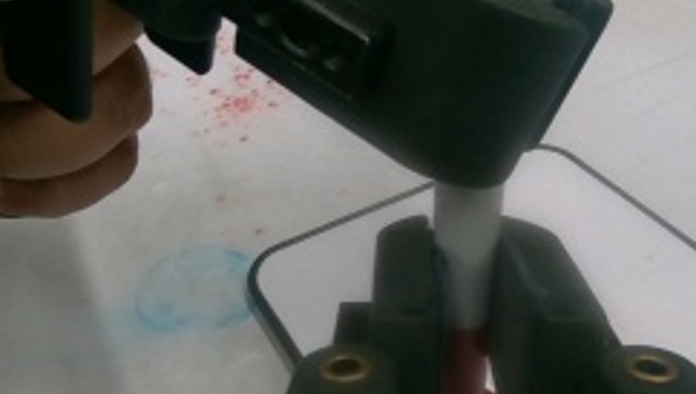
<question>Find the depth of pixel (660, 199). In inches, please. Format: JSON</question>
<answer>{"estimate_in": 10.4}</answer>
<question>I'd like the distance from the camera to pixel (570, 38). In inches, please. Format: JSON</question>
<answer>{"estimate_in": 3.0}</answer>
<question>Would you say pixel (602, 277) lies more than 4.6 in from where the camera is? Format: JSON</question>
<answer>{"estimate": true}</answer>
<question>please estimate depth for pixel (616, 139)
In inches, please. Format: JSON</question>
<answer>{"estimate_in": 11.9}</answer>
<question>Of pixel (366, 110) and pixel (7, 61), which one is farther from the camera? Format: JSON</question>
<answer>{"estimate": "pixel (7, 61)"}</answer>
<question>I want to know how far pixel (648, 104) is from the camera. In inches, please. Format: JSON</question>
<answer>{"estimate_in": 12.7}</answer>
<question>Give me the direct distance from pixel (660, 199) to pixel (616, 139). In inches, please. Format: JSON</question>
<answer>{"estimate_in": 1.8}</answer>
